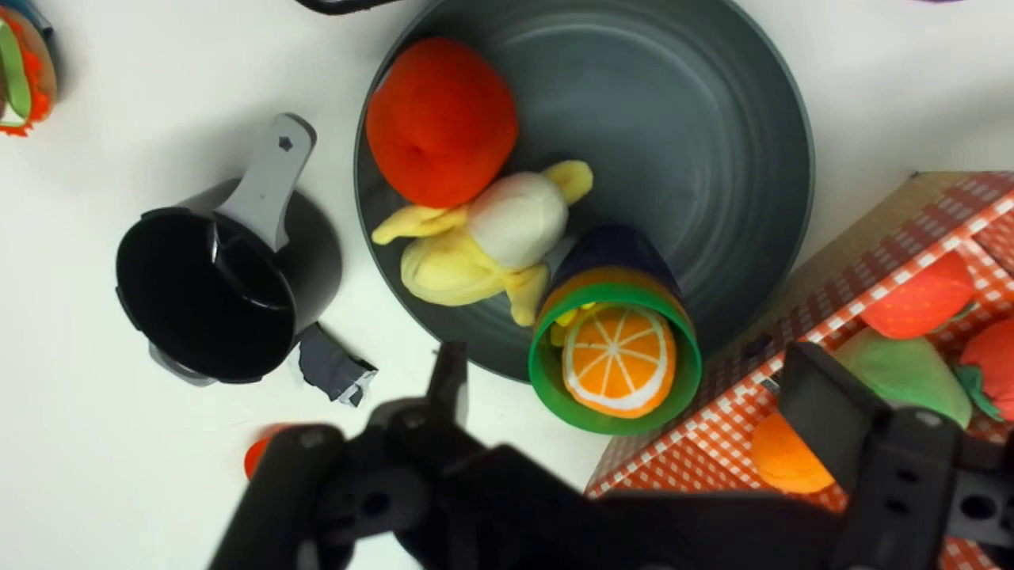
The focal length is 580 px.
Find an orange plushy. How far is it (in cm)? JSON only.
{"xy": [441, 115], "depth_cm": 26.7}
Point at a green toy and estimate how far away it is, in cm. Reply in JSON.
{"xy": [899, 366], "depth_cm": 30.8}
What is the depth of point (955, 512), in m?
0.113
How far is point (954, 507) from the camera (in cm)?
11.3
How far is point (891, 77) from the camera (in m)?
0.297
